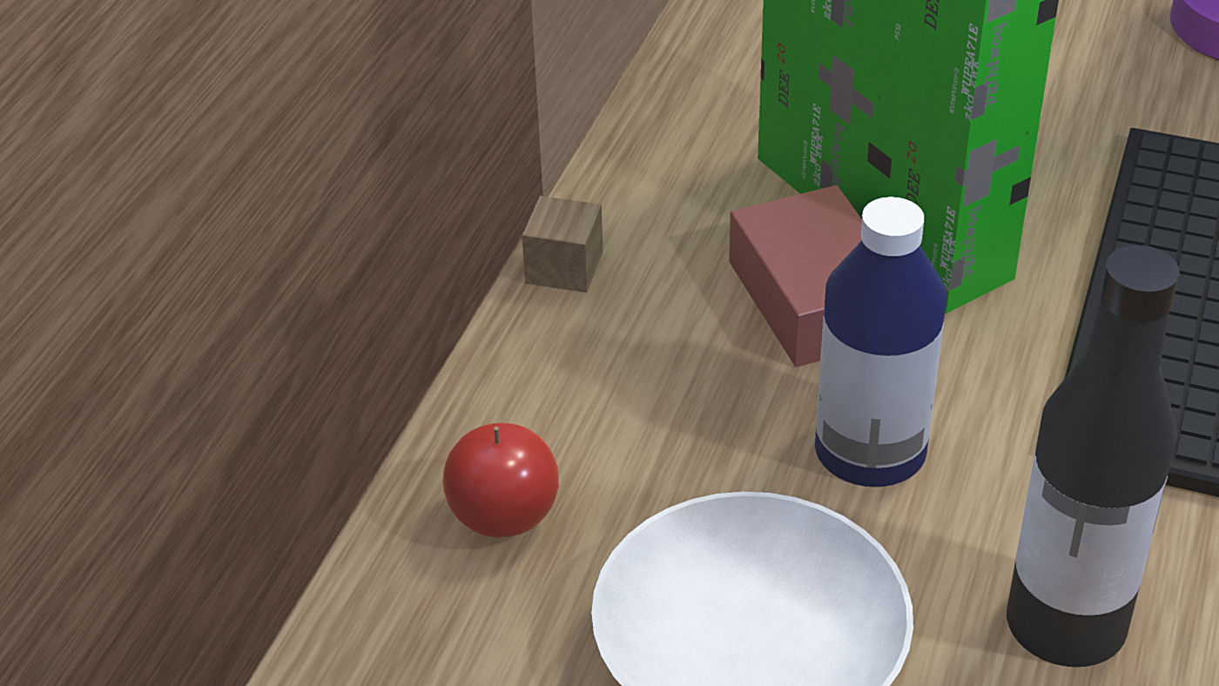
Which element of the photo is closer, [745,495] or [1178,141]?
[745,495]

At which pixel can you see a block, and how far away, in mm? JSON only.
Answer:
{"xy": [562, 244], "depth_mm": 1131}

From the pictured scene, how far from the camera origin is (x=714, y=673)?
3.075 feet

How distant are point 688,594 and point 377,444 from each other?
60.2 cm

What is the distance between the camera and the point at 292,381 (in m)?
1.35

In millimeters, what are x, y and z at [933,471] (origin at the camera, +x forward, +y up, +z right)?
(1038, -69, 175)

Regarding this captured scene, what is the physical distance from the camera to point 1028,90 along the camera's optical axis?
3.445ft

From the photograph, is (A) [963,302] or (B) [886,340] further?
(A) [963,302]

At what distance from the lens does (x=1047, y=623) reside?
926mm

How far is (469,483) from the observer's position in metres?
0.98

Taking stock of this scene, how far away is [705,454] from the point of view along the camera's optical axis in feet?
3.45

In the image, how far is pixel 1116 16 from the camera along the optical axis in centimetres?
135.7

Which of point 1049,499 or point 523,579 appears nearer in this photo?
point 1049,499

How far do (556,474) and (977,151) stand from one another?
29.4 centimetres

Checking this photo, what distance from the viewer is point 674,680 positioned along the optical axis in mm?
934

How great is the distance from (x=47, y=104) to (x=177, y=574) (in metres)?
0.37

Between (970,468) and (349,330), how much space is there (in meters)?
0.56

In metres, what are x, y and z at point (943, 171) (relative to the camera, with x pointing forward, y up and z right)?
(1.076, 0.096, 0.187)
